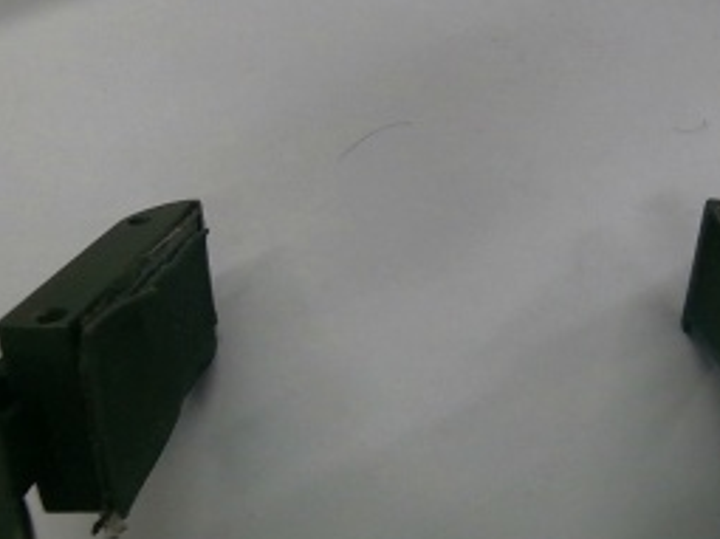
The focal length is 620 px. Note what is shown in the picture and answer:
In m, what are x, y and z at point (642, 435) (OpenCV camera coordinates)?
(0.044, 0.026, 0.093)

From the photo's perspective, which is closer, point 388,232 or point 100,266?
point 100,266

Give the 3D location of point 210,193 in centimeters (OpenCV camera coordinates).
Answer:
(-2.8, -1.4, 11.7)

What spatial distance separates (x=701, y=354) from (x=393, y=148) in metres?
0.066

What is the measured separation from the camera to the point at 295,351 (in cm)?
10.4

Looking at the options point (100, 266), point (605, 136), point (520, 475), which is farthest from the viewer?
point (605, 136)

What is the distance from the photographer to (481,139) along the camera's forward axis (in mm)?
117

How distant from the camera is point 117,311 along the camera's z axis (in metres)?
0.067

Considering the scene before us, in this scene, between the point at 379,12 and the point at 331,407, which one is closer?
the point at 331,407

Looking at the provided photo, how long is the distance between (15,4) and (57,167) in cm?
4.8

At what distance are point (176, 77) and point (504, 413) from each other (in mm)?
93

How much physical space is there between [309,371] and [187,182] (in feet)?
0.145

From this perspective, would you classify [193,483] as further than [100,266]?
Yes

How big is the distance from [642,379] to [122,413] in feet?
0.252

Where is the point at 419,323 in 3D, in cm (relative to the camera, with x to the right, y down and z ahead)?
(1.0, 0.9, 10.4)

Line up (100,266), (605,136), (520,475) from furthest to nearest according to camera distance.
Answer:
(605,136) → (520,475) → (100,266)

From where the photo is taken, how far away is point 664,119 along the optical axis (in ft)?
0.380

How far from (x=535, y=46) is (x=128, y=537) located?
0.116 m

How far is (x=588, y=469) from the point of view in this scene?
9.2 cm

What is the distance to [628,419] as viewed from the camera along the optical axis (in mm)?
95

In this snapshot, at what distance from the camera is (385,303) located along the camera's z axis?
4.17 inches

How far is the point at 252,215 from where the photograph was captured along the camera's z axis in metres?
0.115

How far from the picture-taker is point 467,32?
128 millimetres
